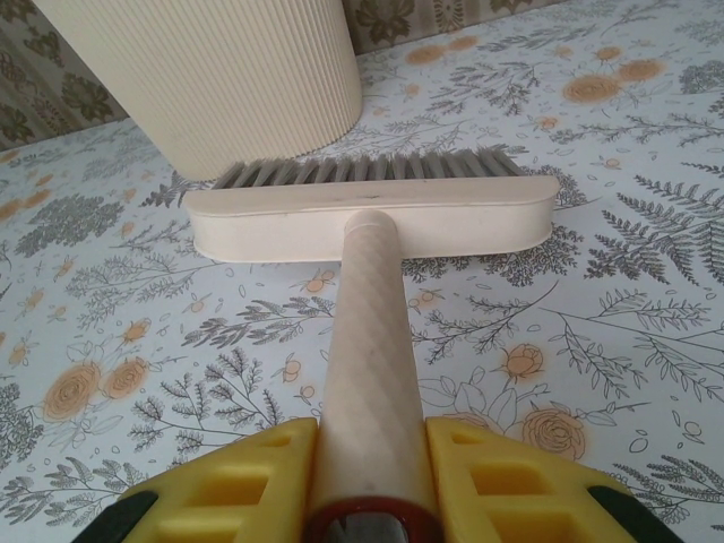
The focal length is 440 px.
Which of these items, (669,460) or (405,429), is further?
(669,460)

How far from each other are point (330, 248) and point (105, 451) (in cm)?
19.9

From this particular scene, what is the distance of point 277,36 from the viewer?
0.320 metres

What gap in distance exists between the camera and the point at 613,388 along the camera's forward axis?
0.674 feet

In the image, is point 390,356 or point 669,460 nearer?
point 390,356

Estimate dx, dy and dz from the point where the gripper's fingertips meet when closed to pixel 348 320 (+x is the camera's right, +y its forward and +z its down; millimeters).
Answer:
(-5, 19, -23)

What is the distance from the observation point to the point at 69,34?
31.3 cm

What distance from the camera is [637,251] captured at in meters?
0.247

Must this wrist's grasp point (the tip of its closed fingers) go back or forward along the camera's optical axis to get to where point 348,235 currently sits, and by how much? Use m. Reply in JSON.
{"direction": "forward", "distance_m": 0.064}

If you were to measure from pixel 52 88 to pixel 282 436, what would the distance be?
713 millimetres

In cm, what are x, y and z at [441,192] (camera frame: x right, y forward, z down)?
(3.0, 17.4, -3.1)

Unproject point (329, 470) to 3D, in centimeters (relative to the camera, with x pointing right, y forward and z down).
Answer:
(-0.6, 7.6, 3.4)

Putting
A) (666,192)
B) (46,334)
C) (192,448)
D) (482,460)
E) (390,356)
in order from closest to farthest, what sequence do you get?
(482,460)
(390,356)
(192,448)
(666,192)
(46,334)

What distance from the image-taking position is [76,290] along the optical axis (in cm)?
36.7

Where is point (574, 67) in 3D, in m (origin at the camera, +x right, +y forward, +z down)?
(0.180, 0.378, -0.176)

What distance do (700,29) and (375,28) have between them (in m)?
0.324

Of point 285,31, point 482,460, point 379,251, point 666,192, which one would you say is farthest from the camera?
point 285,31

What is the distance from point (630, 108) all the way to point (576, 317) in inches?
7.60

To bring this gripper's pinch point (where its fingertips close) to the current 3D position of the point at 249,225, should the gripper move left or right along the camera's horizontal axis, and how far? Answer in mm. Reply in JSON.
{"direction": "left", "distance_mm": 46}

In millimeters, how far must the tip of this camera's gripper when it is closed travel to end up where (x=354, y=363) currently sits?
16

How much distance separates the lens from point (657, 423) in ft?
0.628

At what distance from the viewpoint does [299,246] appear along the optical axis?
0.578 ft

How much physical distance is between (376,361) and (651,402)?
16.7 centimetres

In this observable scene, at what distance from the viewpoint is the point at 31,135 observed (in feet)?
2.136

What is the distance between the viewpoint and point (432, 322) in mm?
254

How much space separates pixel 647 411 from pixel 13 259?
0.528 m

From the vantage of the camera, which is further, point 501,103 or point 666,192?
point 501,103
